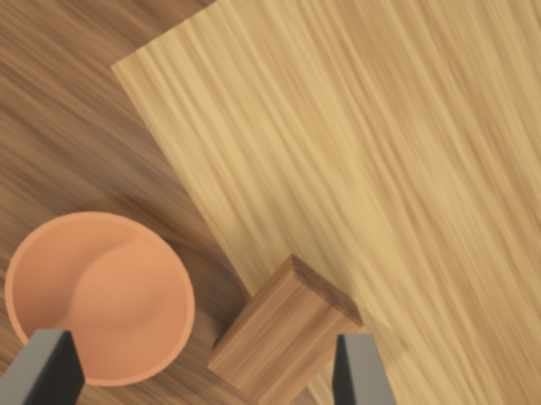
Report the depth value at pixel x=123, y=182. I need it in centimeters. 19.1 cm
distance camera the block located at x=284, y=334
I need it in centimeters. 18.2 cm
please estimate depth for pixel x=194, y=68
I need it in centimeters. 18.0 cm
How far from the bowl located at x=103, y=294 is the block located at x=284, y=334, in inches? 3.4 in
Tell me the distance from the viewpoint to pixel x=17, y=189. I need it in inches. 7.6 in
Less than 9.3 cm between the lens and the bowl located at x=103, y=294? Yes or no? no
